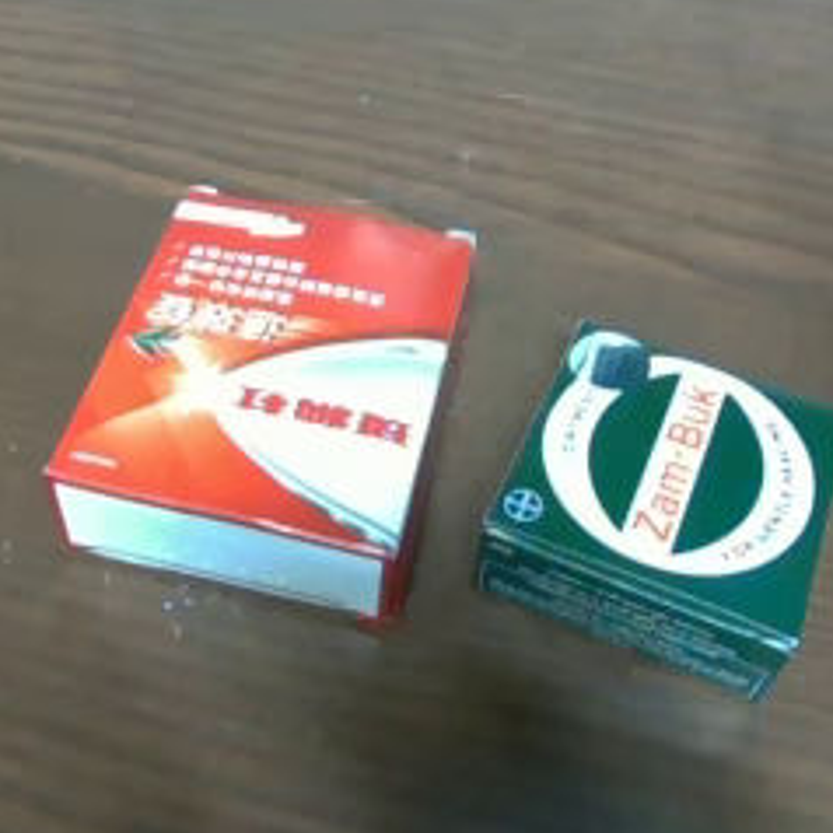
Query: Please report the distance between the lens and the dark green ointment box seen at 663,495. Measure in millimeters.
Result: Its depth is about 227 millimeters.
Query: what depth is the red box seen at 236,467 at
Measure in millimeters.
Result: It's 223 millimeters away.
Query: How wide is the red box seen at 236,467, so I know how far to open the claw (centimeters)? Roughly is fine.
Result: Best guess: 7 centimeters.
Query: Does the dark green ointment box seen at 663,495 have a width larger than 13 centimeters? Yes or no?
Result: No
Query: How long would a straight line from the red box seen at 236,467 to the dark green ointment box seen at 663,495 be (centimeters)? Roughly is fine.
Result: ~8 centimeters
